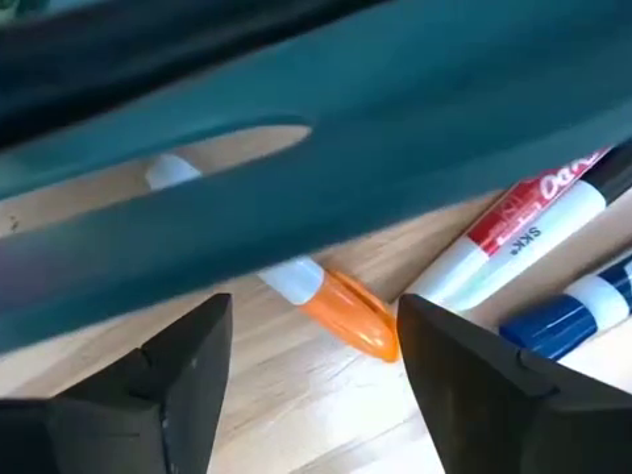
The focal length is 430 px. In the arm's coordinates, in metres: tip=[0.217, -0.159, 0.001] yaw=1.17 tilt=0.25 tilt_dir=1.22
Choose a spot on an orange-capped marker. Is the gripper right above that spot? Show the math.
Orange-capped marker: pixel (349, 310)
Spot straight below the gripper: (313, 307)
Gap right in the image ≈ 0.011 m
Gap up in the image ≈ -0.003 m
Image right, in the arm's axes = (cos(yaw), sin(yaw)) = (cos(1.17), sin(1.17)) = (0.390, 0.921)
Image up, in the arm's axes = (-sin(yaw), cos(yaw)) = (-0.921, 0.390)
Move = gap right × image right + gap up × image up = 0.011 × (0.390, 0.921) + (-0.003) × (-0.921, 0.390) = (0.007, 0.009) m
Target = tip + move = (0.217, -0.159) + (0.007, 0.009) = (0.224, -0.150) m
Distance to move = √(0.007² + 0.009²) = 0.011 m
Lined up (within 0.02 m)? 0.011 < 0.02, so yes
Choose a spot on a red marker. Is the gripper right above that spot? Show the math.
Red marker: pixel (502, 221)
Spot straight below the gripper: (313, 307)
Gap right in the image ≈ 0.053 m
Gap up in the image ≈ 0.020 m
Image right, in the arm's axes = (cos(yaw), sin(yaw)) = (cos(1.17), sin(1.17)) = (0.390, 0.921)
Image up, in the arm's axes = (-sin(yaw), cos(yaw)) = (-0.921, 0.390)
Move = gap right × image right + gap up × image up = 0.053 × (0.390, 0.921) + 0.020 × (-0.921, 0.390) = (0.002, 0.057) m
Target = tip + move = (0.217, -0.159) + (0.002, 0.057) = (0.219, -0.102) m
Distance to move = √(0.002² + 0.057²) = 0.057 m
Lined up (within 0.02 m)? 0.057 ≥ 0.02, so no
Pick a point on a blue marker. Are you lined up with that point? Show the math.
Blue marker: pixel (606, 296)
Spot straight below the gripper: (313, 307)
Gap right in the image ≈ 0.092 m
Gap up in the image ≈ -0.005 m, ignoring height (the point only appears above the landing spot because of the viewpoint)
Image right, in the arm's axes = (cos(yaw), sin(yaw)) = (cos(1.17), sin(1.17)) = (0.390, 0.921)
Image up, in the arm's axes = (-sin(yaw), cos(yaw)) = (-0.921, 0.390)
Move = gap right × image right + gap up × image up = 0.092 × (0.390, 0.921) + (-0.005) × (-0.921, 0.390) = (0.040, 0.083) m
Target = tip + move = (0.217, -0.159) + (0.040, 0.083) = (0.257, -0.076) m
Distance to move = √(0.040² + 0.083²) = 0.092 m
Lined up (within 0.02 m)? 0.092 ≥ 0.02, so no
